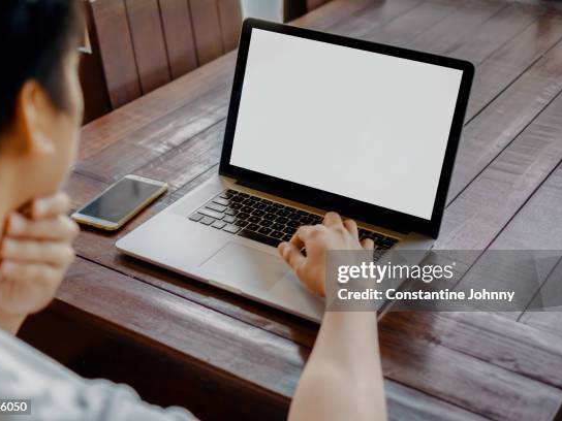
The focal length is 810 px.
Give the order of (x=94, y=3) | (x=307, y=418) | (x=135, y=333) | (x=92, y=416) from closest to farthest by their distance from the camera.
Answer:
(x=92, y=416) < (x=307, y=418) < (x=135, y=333) < (x=94, y=3)

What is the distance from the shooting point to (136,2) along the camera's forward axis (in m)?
1.86

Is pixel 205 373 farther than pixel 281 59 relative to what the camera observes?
No

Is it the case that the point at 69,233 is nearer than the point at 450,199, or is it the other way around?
the point at 69,233

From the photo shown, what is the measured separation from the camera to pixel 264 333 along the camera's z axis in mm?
1051

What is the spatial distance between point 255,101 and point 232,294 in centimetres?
35

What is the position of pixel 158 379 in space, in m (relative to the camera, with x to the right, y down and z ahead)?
(-0.17, 0.24, 1.15)

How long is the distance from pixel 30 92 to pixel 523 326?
27.5 inches

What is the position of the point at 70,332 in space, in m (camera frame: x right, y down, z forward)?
(-0.32, 0.18, 1.22)

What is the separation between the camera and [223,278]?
1.13 m

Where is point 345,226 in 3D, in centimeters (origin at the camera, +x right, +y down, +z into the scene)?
(9, 2, 115)

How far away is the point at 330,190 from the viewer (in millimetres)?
1250

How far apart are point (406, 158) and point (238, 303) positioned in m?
0.33

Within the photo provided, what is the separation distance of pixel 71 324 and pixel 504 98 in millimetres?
1034

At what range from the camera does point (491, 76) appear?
183 centimetres

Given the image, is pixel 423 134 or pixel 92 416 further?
pixel 423 134

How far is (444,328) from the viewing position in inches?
41.8

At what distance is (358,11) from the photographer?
2193 mm

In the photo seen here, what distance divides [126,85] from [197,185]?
59 cm

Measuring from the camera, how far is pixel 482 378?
0.98 meters

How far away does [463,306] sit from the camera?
1.10 m

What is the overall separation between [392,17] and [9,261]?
5.12 ft

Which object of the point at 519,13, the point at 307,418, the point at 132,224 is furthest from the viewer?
the point at 519,13
